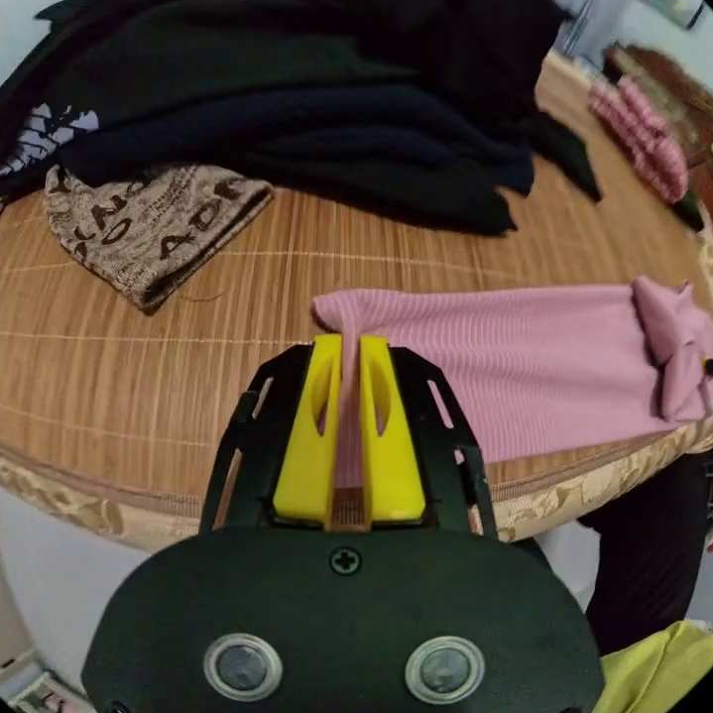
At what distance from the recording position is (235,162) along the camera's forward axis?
0.248 meters

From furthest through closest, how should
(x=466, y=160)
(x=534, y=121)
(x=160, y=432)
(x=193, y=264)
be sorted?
(x=534, y=121)
(x=466, y=160)
(x=193, y=264)
(x=160, y=432)

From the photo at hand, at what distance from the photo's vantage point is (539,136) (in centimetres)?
36.1

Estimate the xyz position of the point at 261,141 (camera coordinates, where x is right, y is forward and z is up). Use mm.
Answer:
(-99, 231, 226)

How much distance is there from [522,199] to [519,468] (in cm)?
38.5

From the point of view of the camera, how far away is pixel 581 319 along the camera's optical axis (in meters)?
0.279

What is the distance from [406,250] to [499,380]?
0.163 metres

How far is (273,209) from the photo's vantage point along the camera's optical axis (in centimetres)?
27.2

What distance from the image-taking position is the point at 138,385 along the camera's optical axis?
208mm

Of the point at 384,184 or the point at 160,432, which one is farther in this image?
the point at 384,184

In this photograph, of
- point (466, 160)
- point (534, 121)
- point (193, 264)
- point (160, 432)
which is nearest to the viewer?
point (160, 432)

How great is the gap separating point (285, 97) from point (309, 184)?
10.2 centimetres

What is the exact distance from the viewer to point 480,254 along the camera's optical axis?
0.304 m

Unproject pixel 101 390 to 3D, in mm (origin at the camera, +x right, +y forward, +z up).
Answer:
(-243, 198, -36)

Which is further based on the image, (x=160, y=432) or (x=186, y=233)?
(x=186, y=233)

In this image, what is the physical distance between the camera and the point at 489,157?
31.2cm

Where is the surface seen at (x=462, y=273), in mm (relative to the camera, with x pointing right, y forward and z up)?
(119, 292, 92)

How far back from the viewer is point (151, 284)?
0.198 metres

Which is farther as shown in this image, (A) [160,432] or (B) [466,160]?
(B) [466,160]

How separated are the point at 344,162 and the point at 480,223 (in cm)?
17.1

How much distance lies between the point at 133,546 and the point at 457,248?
492 mm

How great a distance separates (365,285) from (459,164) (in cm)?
21.0

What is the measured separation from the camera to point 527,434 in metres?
0.243
